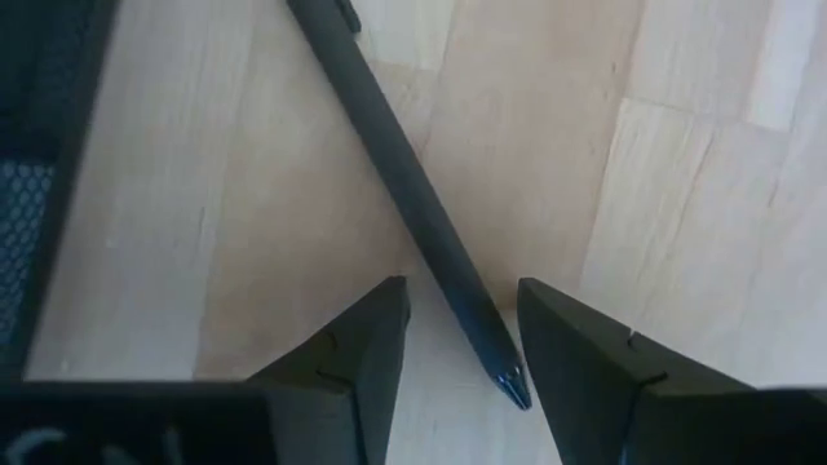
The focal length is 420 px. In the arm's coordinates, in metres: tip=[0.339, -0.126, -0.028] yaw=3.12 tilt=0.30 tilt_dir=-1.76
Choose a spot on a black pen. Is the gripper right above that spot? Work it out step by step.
Black pen: at (402, 168)
Where the gripper would land: (454, 303)
Offset right in the picture: about -0.014 m
Offset up in the picture: about 0.033 m
Picture right, in the arm's axes = (cos(yaw), sin(yaw)) = (cos(3.12), sin(3.12)) = (-1.000, 0.022)
Picture up, in the arm's axes = (-sin(yaw), cos(yaw)) = (-0.022, -1.000)
Move = offset right * picture right + offset up * picture up = -0.014 * (-1.000, 0.022) + 0.033 * (-0.022, -1.000) = (0.013, -0.033) m
Target = tip + move = (0.339, -0.126) + (0.013, -0.033) = (0.352, -0.159) m
Distance to move = sqrt(0.013^2 + (-0.033)^2) = 0.035 m
Lined up (within 0.02 m)? 0.035 >= 0.02, so no
